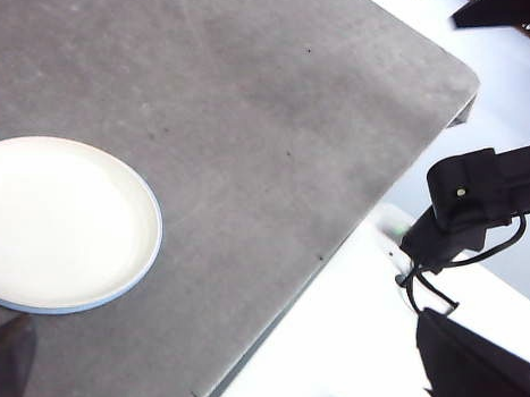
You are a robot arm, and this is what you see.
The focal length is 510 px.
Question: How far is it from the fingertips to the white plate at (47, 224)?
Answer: The white plate is located 16.9 inches from the end effector's fingertips.

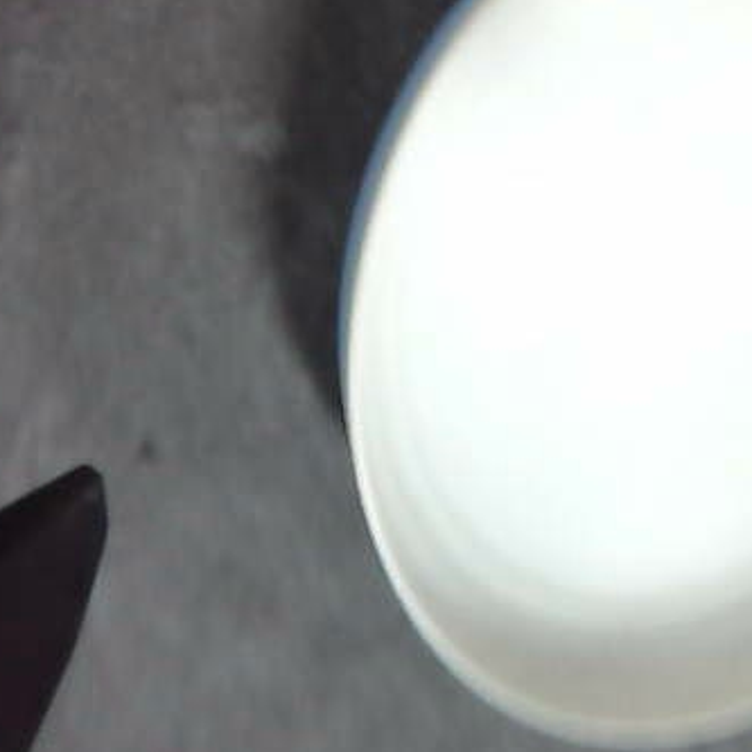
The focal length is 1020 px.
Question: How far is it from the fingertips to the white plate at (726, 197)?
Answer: The white plate is located 5.4 inches from the end effector's fingertips.

